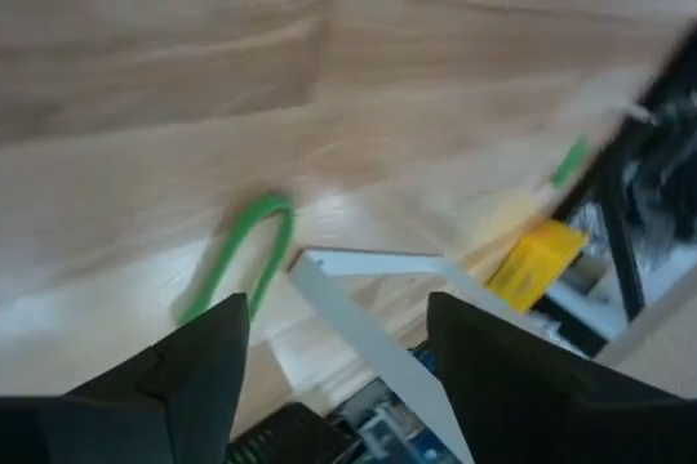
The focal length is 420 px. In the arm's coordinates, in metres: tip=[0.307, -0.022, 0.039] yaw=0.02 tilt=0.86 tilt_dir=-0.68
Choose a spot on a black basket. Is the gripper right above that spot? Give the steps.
Black basket: pixel (292, 438)
Spot straight below the gripper: (229, 205)
Gap right in the image ~ 0.002 m
Gap up in the image ~ -0.222 m
Image right, in the arm's axes = (cos(yaw), sin(yaw)) = (cos(0.02), sin(0.02)) = (1.000, 0.020)
Image up, in the arm's axes = (-sin(yaw), cos(yaw)) = (-0.020, 1.000)
Move = gap right * image right + gap up * image up = 0.002 * (1.000, 0.020) + (-0.222) * (-0.020, 1.000) = (0.006, -0.222) m
Goal = tip + move = (0.307, -0.022) + (0.006, -0.222) = (0.313, -0.244) m
Distance to move = sqrt(0.006**2 + (-0.222)**2) = 0.222 m
Lined up (within 0.02 m)? 0.222 >= 0.02, so no
